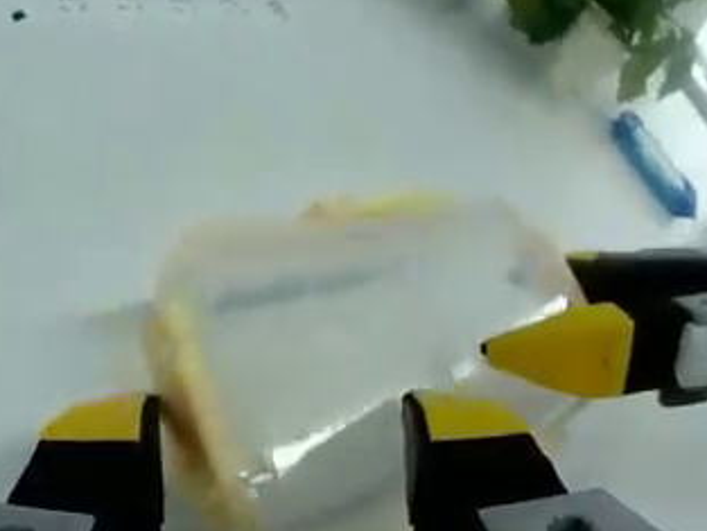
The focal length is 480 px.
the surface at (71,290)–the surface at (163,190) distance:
7.0 cm
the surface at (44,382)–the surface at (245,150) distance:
16.4 cm
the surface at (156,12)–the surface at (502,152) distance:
30.2 cm
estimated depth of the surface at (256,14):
33.2 cm
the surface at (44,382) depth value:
14.9 cm
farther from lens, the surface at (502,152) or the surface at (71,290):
The surface at (502,152)
